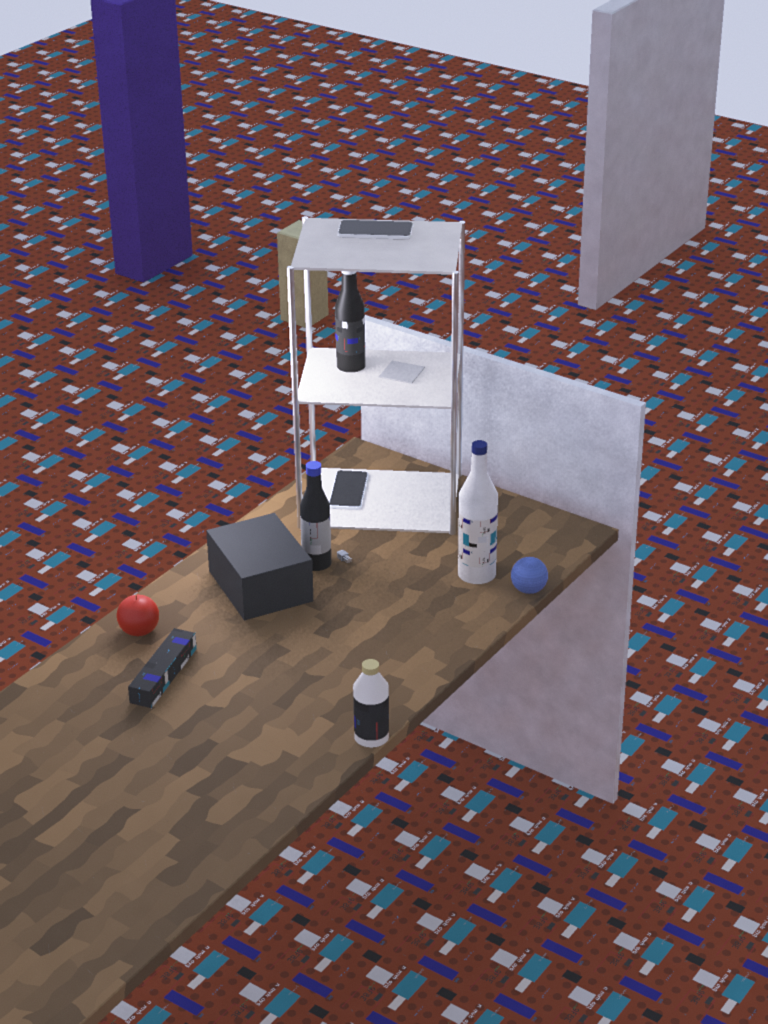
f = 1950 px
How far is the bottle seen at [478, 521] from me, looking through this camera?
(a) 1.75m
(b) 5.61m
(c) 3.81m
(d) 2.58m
(c)
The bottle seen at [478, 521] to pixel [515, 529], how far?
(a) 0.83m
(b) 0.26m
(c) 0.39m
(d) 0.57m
(b)
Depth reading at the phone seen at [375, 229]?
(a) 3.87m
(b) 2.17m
(a)
